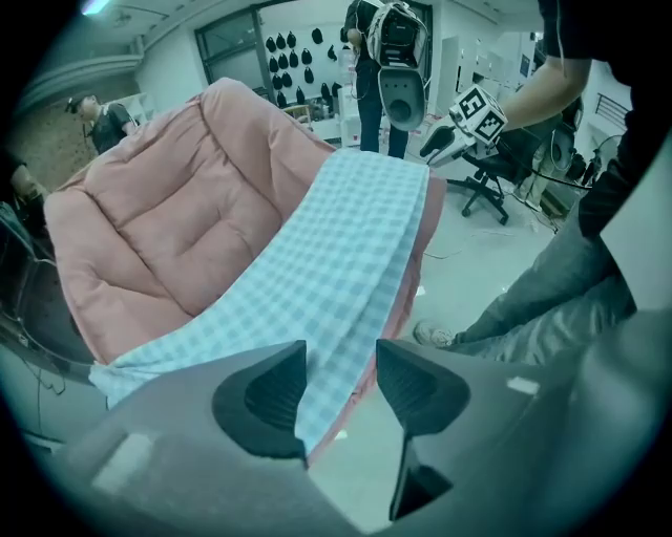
Is point (463, 261) nearer the camera than point (317, 243) is? (Y/N)
N
Is the separation between point (223, 196) and the camera under 70 cm? (Y/N)
Y
Estimate how far from the lens point (295, 254) is. Round it.
23 cm
What's the depth of point (411, 169) in this frame? Round it.
23 cm
